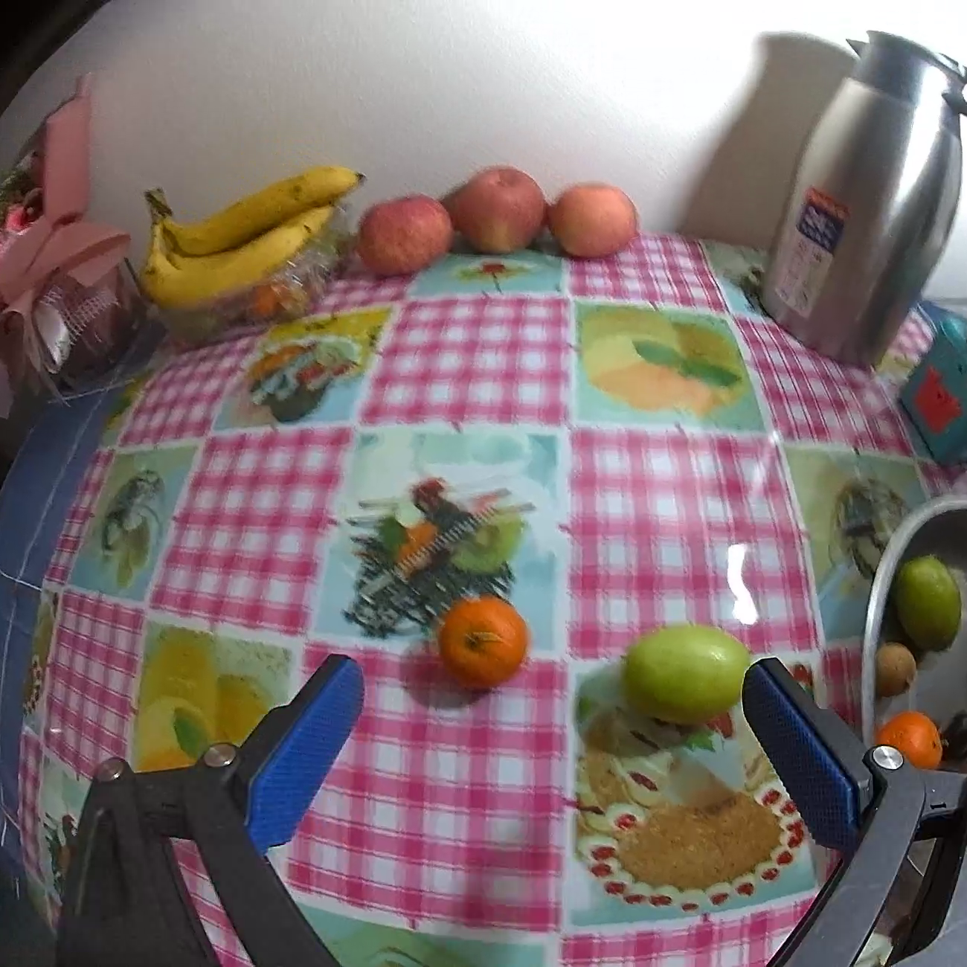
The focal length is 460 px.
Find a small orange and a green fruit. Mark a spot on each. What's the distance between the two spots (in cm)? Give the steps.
Small orange: at (481, 632), depth ~ 16.7 cm
Green fruit: at (683, 673), depth ~ 15.3 cm
Gap in the image plane ~ 7.5 cm
Depth gap = 16.7 - 15.3 = 1.4 cm
Distance = sqrt(gap in the image plane**2 + depth gap**2) = sqrt(7.5**2 + 1.4**2) = 7.6 cm
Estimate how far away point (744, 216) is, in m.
0.337
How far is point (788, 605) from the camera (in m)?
0.200
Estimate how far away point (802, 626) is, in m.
0.195
